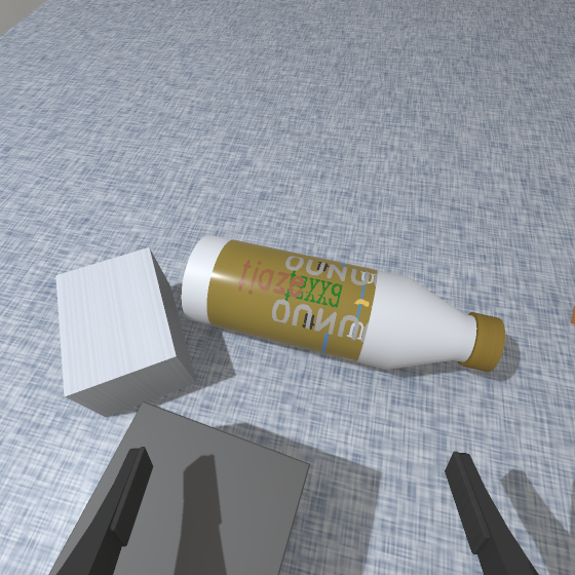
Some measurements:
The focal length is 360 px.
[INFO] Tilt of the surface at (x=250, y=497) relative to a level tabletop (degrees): 0 degrees
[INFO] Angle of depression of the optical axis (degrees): 58 degrees
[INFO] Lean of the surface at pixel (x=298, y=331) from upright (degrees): 23 degrees
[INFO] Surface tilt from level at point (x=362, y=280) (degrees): 12 degrees
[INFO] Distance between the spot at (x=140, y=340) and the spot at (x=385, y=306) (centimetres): 12.4 centimetres
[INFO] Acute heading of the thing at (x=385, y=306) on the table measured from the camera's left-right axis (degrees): 15 degrees
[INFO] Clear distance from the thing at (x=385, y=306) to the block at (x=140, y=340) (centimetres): 0.7 centimetres
